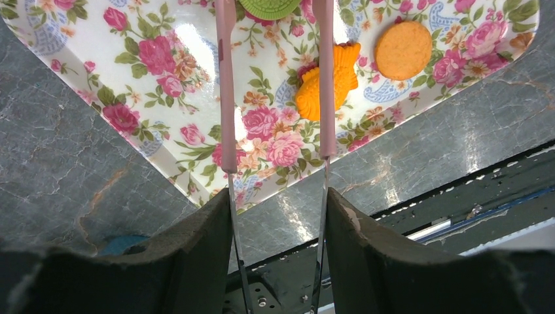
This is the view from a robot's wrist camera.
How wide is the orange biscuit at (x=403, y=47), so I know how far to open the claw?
43 millimeters
